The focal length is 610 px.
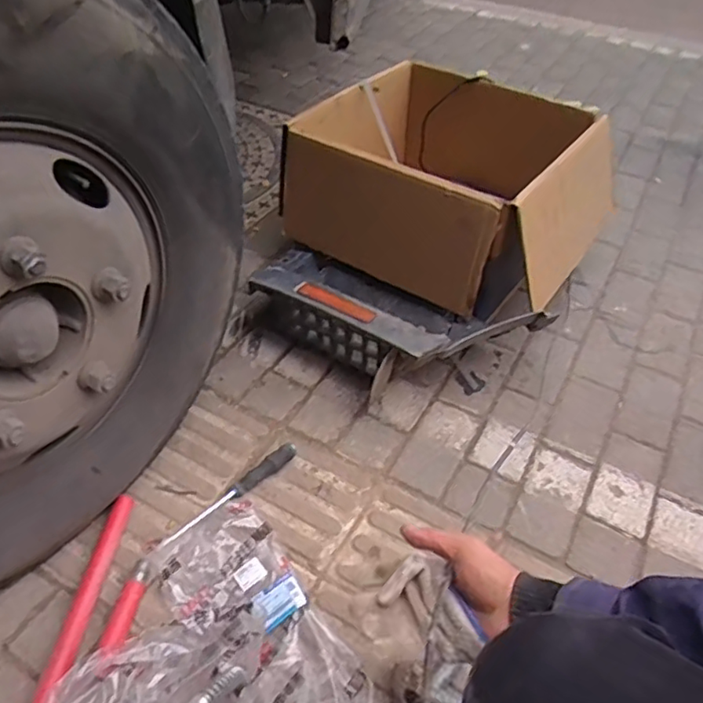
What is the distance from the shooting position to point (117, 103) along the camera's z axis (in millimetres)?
649

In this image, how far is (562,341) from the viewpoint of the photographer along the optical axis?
1.208 metres

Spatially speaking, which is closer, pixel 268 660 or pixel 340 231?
pixel 268 660

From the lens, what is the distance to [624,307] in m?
1.295

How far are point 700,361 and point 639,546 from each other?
0.475m

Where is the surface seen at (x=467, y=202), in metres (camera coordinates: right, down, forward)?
(0.193, -0.249, 1.016)

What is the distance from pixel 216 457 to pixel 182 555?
0.635ft

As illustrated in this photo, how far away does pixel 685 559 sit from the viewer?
906mm

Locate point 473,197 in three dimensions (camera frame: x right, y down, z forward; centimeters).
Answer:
(20.2, -25.5, 100.9)

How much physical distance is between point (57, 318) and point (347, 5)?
3.075ft

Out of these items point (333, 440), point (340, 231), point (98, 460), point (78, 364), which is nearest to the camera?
point (78, 364)

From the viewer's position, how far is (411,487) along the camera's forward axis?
38.63 inches

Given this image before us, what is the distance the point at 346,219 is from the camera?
122.2 cm

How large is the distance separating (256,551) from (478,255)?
0.616 meters

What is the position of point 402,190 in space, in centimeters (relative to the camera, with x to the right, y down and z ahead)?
(9.2, -28.7, 108.6)

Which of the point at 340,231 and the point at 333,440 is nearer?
the point at 333,440

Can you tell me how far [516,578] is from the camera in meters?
0.560

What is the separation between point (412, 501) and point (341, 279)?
1.600 feet

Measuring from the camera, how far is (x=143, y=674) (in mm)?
713

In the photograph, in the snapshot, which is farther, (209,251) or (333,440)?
(333,440)

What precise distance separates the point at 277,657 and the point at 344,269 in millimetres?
741

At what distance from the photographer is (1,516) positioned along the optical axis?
2.395ft

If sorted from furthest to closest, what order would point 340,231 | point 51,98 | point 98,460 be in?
point 340,231
point 98,460
point 51,98
